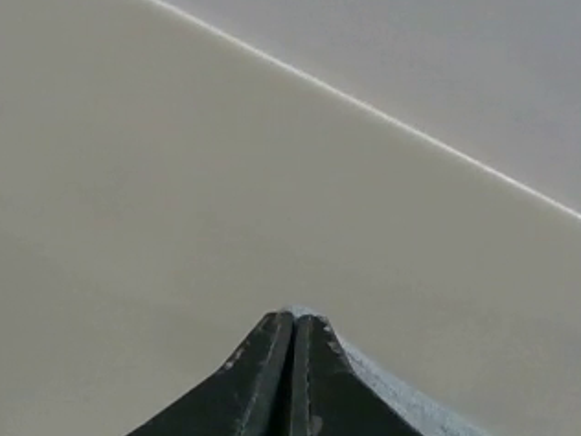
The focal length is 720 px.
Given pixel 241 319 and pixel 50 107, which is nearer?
pixel 50 107

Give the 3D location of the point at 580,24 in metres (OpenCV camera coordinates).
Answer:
(0.195, -0.130, 0.480)

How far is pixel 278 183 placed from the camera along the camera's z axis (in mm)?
503

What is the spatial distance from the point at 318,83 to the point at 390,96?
0.167ft

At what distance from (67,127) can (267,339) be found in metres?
0.391

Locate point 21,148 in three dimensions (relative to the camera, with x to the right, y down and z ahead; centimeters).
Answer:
(-17.9, -4.6, 48.5)

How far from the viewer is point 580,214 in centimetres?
53.7

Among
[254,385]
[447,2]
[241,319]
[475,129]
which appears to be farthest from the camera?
[241,319]

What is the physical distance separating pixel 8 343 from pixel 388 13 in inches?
14.63

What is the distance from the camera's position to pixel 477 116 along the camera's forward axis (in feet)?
1.646

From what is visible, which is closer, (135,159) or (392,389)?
(135,159)

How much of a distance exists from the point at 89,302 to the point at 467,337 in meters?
0.296

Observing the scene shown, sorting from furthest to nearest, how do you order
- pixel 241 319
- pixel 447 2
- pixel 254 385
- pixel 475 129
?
pixel 241 319 → pixel 475 129 → pixel 447 2 → pixel 254 385

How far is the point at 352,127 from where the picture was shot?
1.607ft

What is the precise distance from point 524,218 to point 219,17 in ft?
0.853

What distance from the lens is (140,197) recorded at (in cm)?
50.3

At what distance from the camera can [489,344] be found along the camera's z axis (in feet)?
1.876

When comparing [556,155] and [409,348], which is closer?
[556,155]

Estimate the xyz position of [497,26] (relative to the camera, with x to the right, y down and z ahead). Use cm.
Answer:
(13.8, -12.7, 47.7)

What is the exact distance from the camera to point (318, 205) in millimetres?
511

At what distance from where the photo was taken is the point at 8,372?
56.6 centimetres

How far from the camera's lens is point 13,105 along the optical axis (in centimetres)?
47.2

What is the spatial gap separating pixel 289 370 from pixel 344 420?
2.5 centimetres
